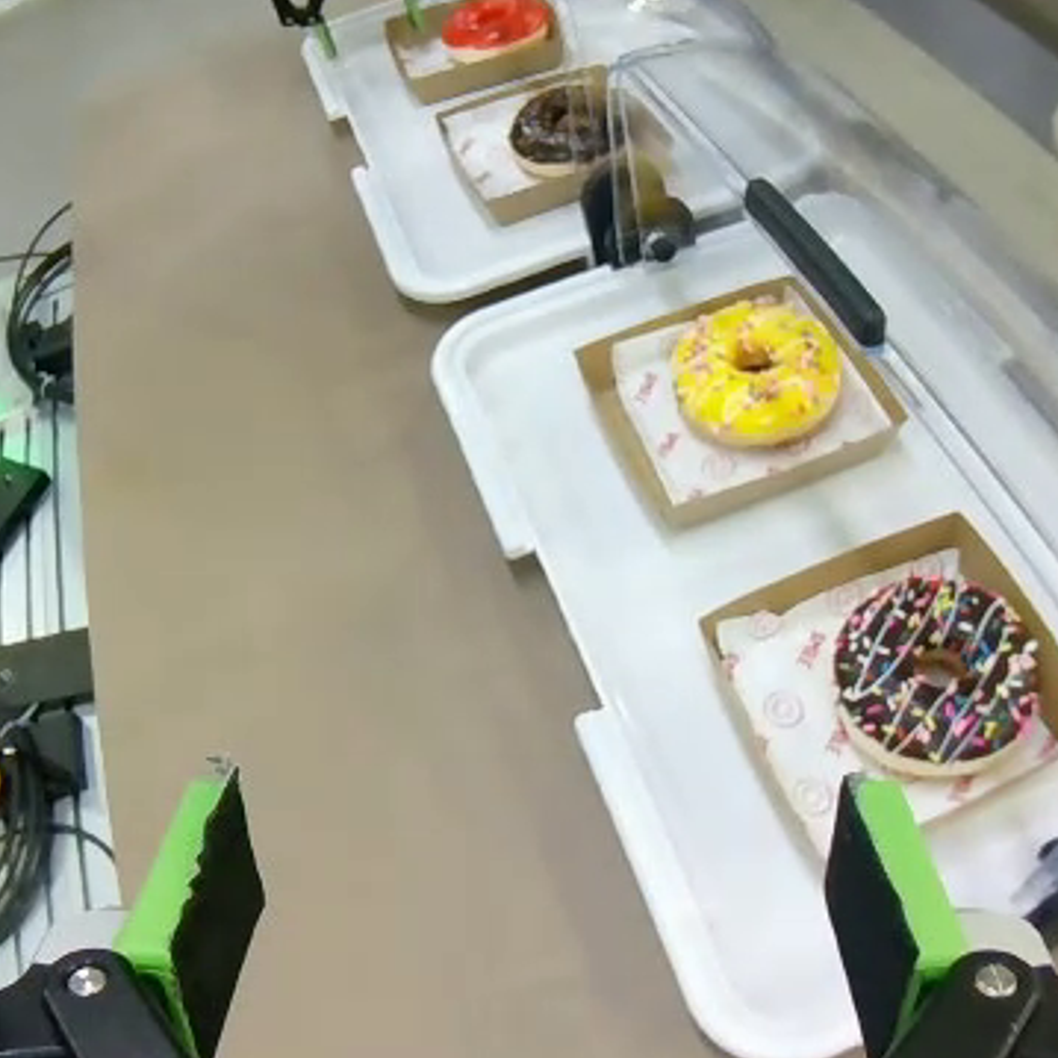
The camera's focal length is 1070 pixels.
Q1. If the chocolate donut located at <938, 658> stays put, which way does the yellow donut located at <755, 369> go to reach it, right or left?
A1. Right

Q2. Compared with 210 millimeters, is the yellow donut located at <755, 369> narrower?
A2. Yep

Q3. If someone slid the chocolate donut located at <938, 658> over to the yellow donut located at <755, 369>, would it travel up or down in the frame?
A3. Up

